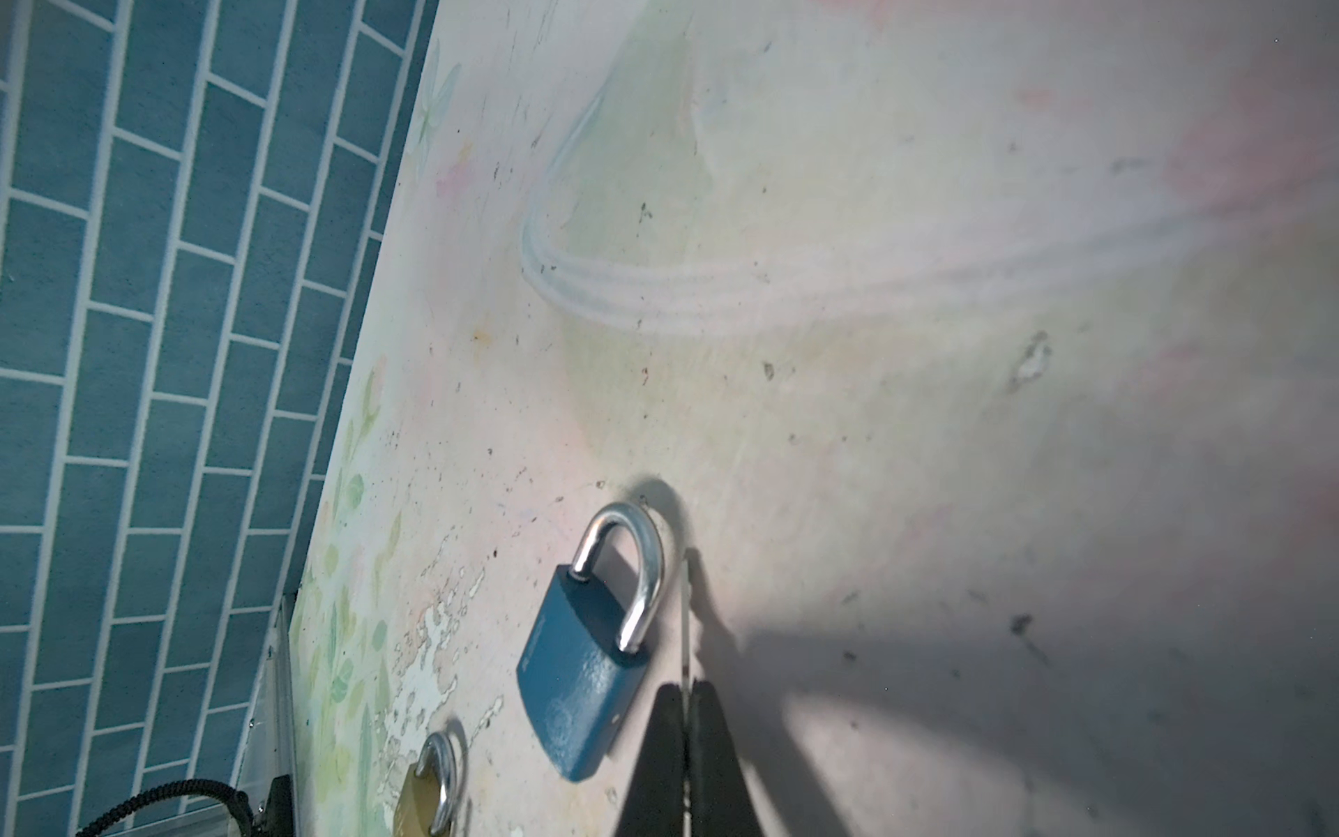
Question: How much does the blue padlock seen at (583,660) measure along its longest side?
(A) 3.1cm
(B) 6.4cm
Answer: B

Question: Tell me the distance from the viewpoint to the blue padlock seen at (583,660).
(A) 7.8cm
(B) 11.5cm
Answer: B

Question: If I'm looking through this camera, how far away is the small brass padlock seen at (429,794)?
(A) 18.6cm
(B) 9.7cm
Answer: A

